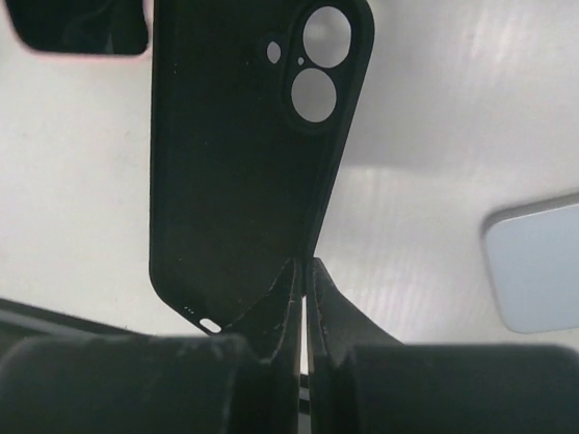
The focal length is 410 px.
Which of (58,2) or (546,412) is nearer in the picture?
(546,412)

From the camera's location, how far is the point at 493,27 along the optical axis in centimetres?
14.9

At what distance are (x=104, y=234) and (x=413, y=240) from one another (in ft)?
0.588

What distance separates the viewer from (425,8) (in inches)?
5.96

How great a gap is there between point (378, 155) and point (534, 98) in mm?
66

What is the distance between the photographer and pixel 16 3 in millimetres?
180

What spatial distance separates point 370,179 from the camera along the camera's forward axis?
190 mm

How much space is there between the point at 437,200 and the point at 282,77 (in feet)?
0.315

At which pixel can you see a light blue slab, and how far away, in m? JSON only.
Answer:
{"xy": [567, 259], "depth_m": 0.178}

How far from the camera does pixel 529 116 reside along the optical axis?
16.0 cm

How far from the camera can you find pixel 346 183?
0.635 feet

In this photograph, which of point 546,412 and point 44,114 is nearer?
point 546,412

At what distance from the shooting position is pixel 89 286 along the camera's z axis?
0.897 feet

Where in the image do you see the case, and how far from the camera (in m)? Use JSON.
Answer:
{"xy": [244, 150], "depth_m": 0.149}

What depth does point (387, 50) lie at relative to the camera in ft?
0.530

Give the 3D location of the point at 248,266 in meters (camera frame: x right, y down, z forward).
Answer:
(-0.016, 0.020, 0.166)

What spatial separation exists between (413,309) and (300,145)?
127mm

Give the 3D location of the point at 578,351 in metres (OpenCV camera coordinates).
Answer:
(0.153, 0.072, 0.206)

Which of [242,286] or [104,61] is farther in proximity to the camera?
[104,61]
